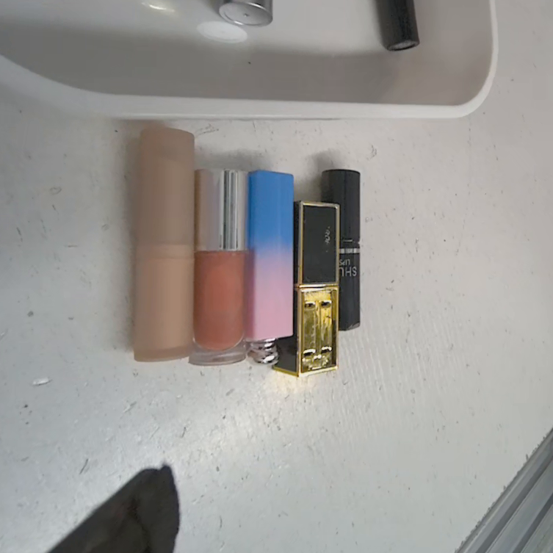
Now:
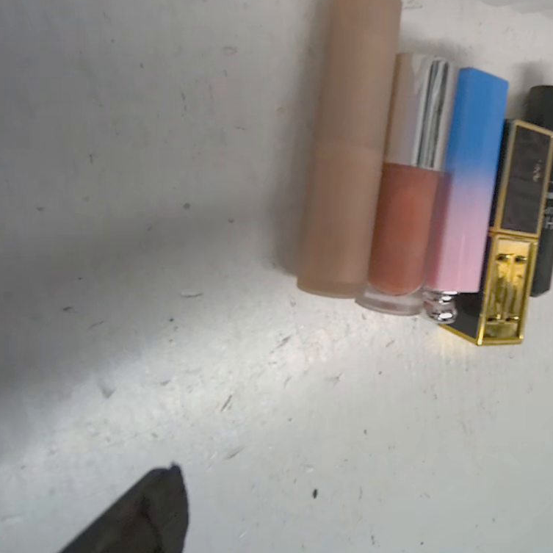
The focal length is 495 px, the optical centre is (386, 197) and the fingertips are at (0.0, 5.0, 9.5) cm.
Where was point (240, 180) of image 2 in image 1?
[76, 285]
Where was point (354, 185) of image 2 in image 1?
[171, 273]
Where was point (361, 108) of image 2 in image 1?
[169, 216]
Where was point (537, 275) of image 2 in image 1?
[344, 313]
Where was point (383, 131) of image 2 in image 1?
[192, 229]
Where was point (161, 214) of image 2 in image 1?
[8, 324]
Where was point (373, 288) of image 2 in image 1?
[201, 348]
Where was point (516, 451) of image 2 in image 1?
[364, 461]
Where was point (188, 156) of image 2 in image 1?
[27, 275]
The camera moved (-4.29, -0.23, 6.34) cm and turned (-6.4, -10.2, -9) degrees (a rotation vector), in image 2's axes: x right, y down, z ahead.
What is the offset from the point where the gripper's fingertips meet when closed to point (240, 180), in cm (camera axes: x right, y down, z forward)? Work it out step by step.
In image 1: (76, 285)
Lens distortion: small
With the camera's turn undone = (76, 285) rotated by (6.4, 10.2, 9) degrees = (184, 186)
Disparity in x = 184 - 240 = -56 px
Pixels from centre = 184 - 386 = -202 px
Depth = (focal length · move right - pixels from centre · move ahead) / disparity = (495 · (-4.29) - (-202) · 6.34) / (-56) = (-2123.55 - (-1280.68)) / (-56) = -842.87 / (-56) = 15.1 cm
Right of the camera = (x - centre x) · depth / focal length = (240 - 386) · 15.1 / 495 = -4.5 cm
Down from the camera = (y - centre y) · depth / focal length = (180 - 197) · 15.1 / 495 = -0.5 cm
Offset = (right, down, depth) - fingertips = (-4.5, -0.5, 15.1) - (0.0, 5.0, 9.5) = (-4.5, -5.5, 5.6) cm
Between the fingers? no
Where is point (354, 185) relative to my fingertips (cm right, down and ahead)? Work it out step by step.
In image 1: (171, 273)
Lens distortion: small
With the camera's turn undone = (171, 273) rotated by (6.4, 10.2, 9) degrees = (266, 189)
Disparity in x = 266 - 354 = -88 px
Pixels from centre = 266 - 386 = -120 px
Depth = (focal length · move right - pixels from centre · move ahead) / disparity = (495 · (-4.29) - (-120) · 6.34) / (-88) = (-2123.55 - (-760.8)) / (-88) = -1362.75 / (-88) = 15.5 cm
Right of the camera = (x - centre x) · depth / focal length = (354 - 386) · 15.5 / 495 = -1.0 cm
Down from the camera = (y - centre y) · depth / focal length = (185 - 197) · 15.5 / 495 = -0.4 cm
Offset = (right, down, depth) - fingertips = (-1.0, -0.4, 15.5) - (0.0, 5.0, 9.5) = (-1.0, -5.4, 6.0) cm
Between the fingers? no
